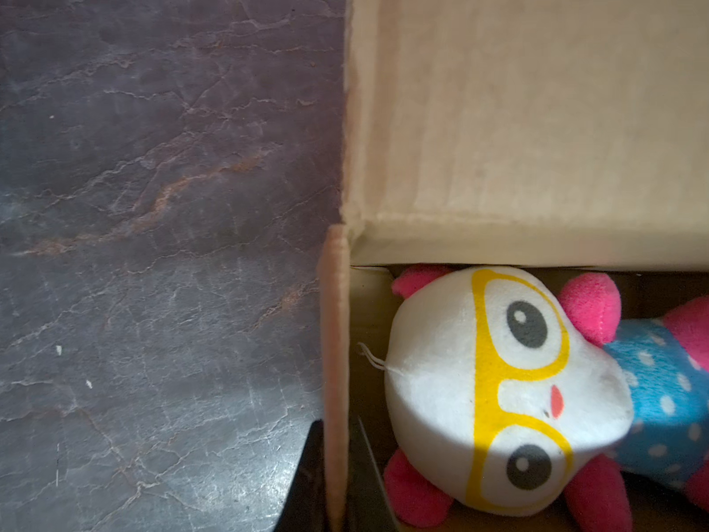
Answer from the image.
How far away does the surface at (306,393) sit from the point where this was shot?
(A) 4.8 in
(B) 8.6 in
(B) 8.6 in
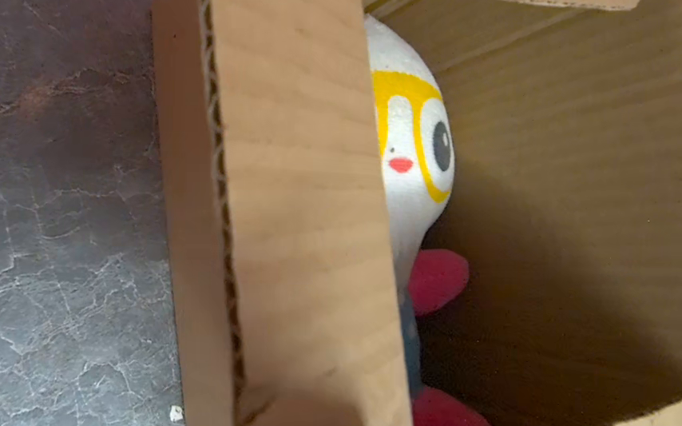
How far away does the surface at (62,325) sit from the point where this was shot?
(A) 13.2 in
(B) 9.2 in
(B) 9.2 in
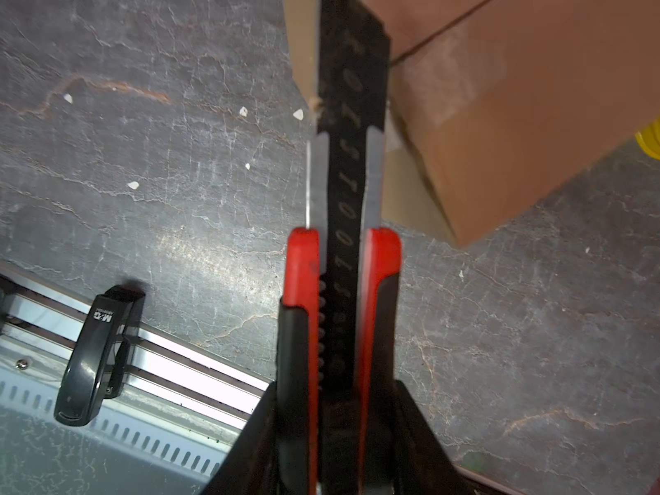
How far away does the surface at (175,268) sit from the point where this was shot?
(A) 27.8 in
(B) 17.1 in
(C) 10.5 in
(C) 10.5 in
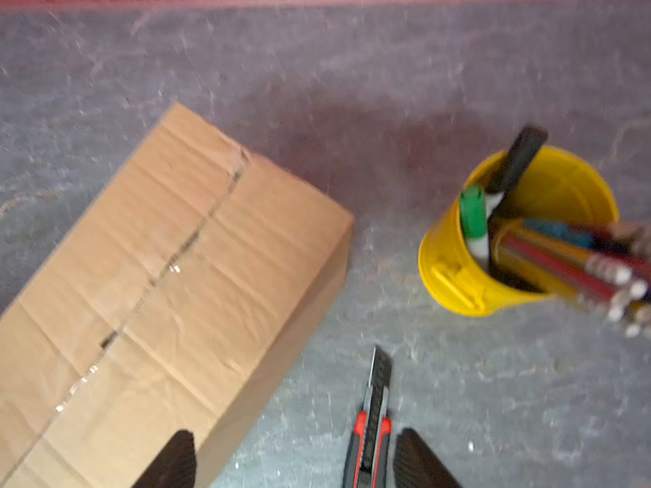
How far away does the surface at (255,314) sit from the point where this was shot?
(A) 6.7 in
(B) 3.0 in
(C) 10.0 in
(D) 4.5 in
(A) 6.7 in
